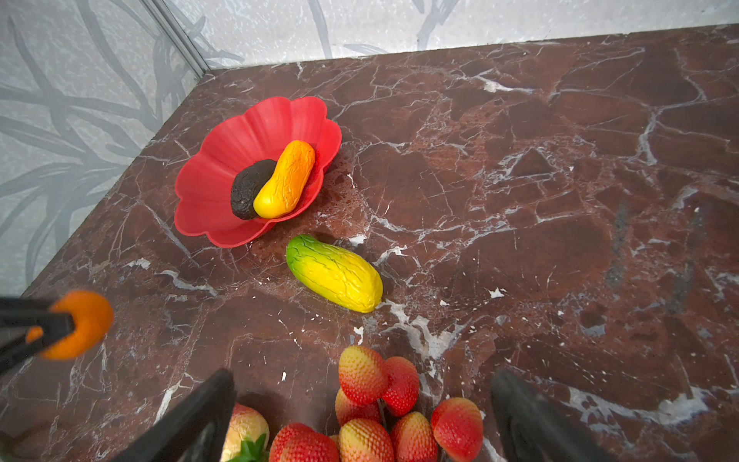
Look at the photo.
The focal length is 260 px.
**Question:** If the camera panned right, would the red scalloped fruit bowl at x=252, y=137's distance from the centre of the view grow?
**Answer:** Yes.

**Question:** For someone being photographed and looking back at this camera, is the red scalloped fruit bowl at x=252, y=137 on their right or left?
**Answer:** Right.

